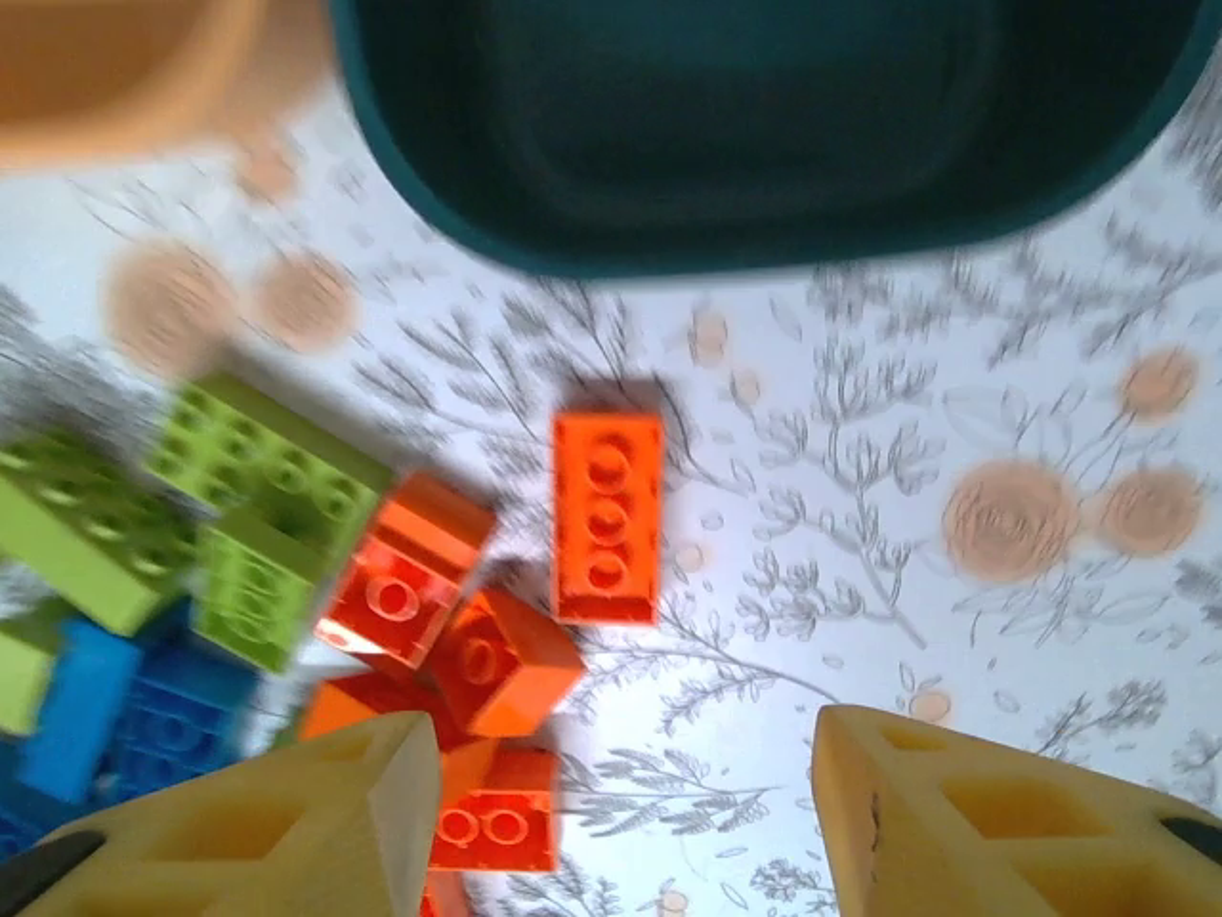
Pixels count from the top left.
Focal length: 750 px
Q1. Do you know how wide the orange brick located at (608, 516) is? Round it.
A1. ~3 cm

Q2. Guess the length of the orange brick located at (608, 516). Round it.
A2. ~6 cm

